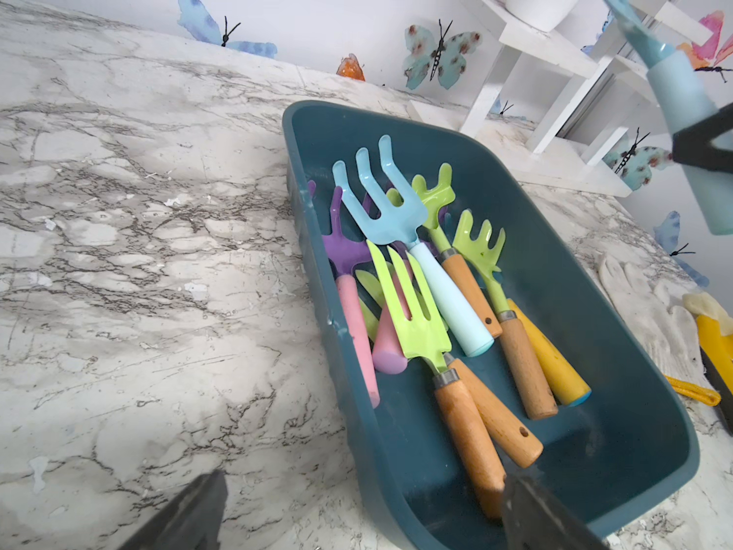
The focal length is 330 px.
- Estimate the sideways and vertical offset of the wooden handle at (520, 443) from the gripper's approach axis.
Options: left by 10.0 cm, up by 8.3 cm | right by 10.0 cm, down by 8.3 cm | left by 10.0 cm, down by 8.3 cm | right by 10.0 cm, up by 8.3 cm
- right by 10.0 cm, down by 8.3 cm
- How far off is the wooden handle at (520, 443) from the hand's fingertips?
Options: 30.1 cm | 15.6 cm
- 15.6 cm
